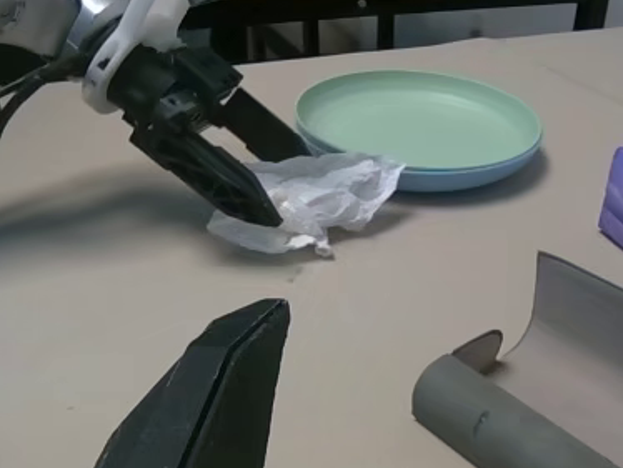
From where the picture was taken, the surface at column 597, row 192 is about 457 mm away.
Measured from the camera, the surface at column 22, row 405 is 288 mm away.
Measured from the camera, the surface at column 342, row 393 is 288 mm away.
